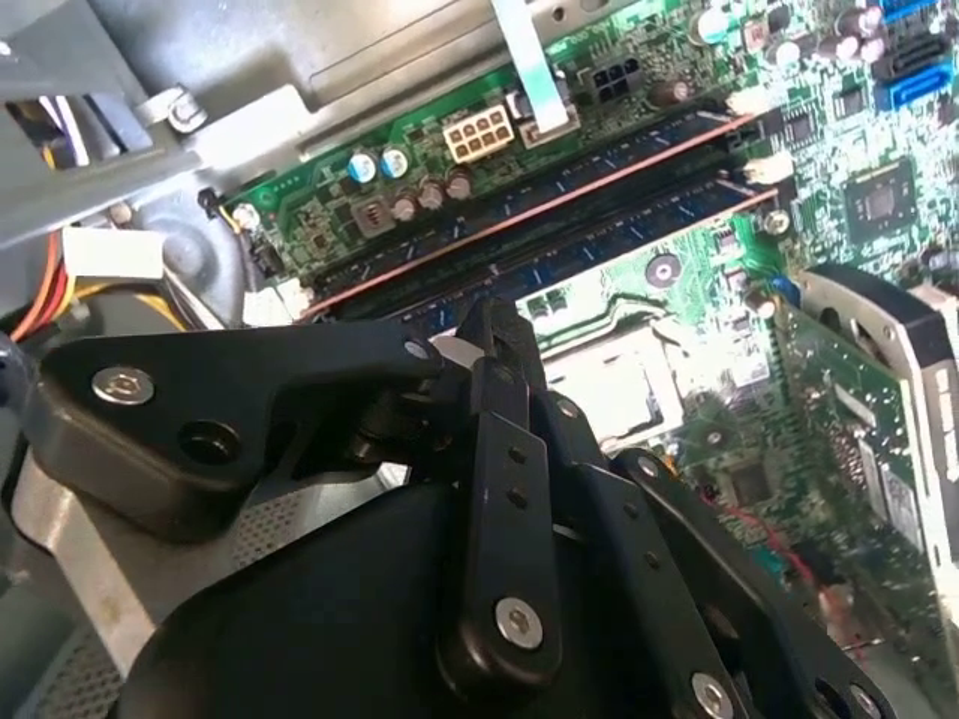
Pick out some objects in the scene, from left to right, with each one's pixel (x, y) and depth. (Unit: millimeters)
1. red wire: [29, 322], 164 mm
2. red wire: [60, 288], 167 mm
3. white plastic connector: [486, 132], 170 mm
4. white plastic connector: [532, 138], 174 mm
5. white plastic connector: [752, 101], 157 mm
6. white plastic connector: [769, 171], 169 mm
7. red wire: [775, 541], 262 mm
8. green expansion card: [862, 483], 191 mm

